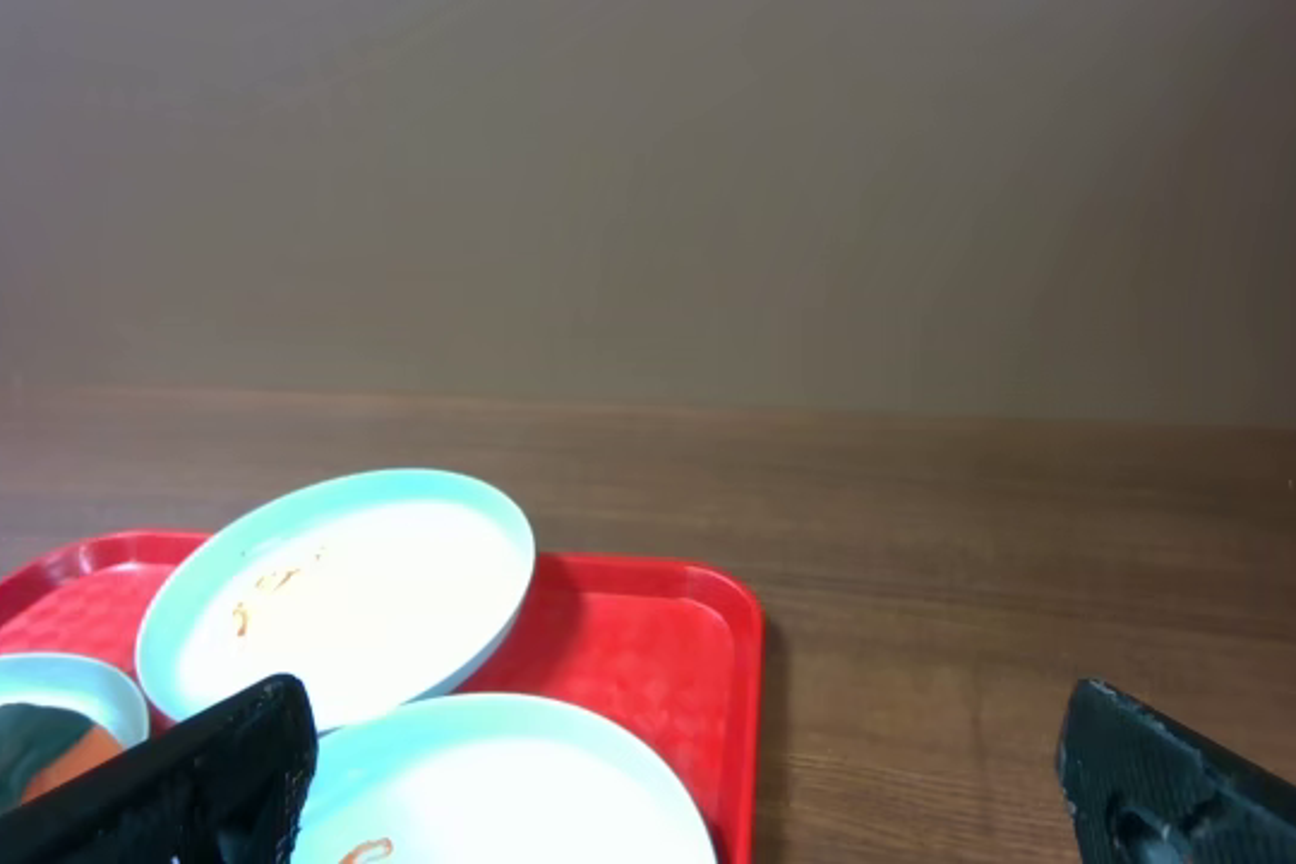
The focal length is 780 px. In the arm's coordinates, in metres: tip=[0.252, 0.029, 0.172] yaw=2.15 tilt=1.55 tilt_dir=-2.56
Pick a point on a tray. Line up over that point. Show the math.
Tray: pixel (632, 644)
Spot straight below the gripper: below the image
Error right in the image ~ -0.030 m
Error up in the image ~ 0.221 m
Image right, in the arm's axes = (cos(yaw), sin(yaw)) = (cos(2.15), sin(2.15)) = (-0.547, 0.837)
Image up, in the arm's axes = (-sin(yaw), cos(yaw)) = (-0.837, -0.547)
Move = error right * image right + error up * image up = -0.030 * (-0.547, 0.837) + 0.221 * (-0.837, -0.547) = (-0.169, -0.146) m
Goal = tip + move = (0.252, 0.029) + (-0.169, -0.146) = (0.083, -0.117) m
Distance to move = sqrt((-0.169)**2 + (-0.146)**2) = 0.223 m
Lined up before the move (within 0.02 m)? 0.223 >= 0.02, so no
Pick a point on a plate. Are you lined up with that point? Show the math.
Plate: pixel (354, 589)
Spot straight below the gripper: below the image
Error right in the image ~ -0.176 m
Error up in the image ~ 0.254 m
Image right, in the arm's axes = (cos(yaw), sin(yaw)) = (cos(2.15), sin(2.15)) = (-0.547, 0.837)
Image up, in the arm's axes = (-sin(yaw), cos(yaw)) = (-0.837, -0.547)
Move = error right * image right + error up * image up = -0.176 * (-0.547, 0.837) + 0.254 * (-0.837, -0.547) = (-0.116, -0.286) m
Goal = tip + move = (0.252, 0.029) + (-0.116, -0.286) = (0.136, -0.257) m
Distance to move = sqrt((-0.116)**2 + (-0.286)**2) = 0.309 m
Lined up (within 0.02 m)? 0.309 >= 0.02, so no
